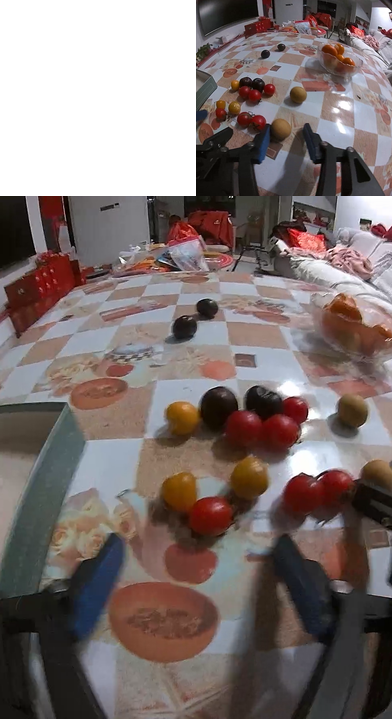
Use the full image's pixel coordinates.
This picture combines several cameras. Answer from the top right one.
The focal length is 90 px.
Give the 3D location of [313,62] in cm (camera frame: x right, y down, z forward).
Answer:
(5.3, -9.6, 23.7)

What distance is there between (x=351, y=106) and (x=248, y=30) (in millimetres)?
2489

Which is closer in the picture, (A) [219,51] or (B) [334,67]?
(B) [334,67]

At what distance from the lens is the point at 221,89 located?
16.8cm

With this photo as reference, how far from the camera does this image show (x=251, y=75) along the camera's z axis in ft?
0.646

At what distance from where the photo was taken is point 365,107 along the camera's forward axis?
154mm

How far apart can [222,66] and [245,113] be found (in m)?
0.249

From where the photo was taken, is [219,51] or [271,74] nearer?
[271,74]

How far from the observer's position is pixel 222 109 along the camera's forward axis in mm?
119

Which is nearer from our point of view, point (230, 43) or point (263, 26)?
point (230, 43)

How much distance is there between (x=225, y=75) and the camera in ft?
0.664

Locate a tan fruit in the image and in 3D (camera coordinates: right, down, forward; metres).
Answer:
(280, 129), at (-0.015, 0.037, 0.104)

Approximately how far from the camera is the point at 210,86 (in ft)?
0.482

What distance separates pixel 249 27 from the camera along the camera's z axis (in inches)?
59.87

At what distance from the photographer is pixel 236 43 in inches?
60.91

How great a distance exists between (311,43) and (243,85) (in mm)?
325

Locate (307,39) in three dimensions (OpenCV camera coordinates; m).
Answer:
(0.069, -0.275, 0.370)

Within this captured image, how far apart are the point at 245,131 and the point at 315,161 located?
4.18 inches
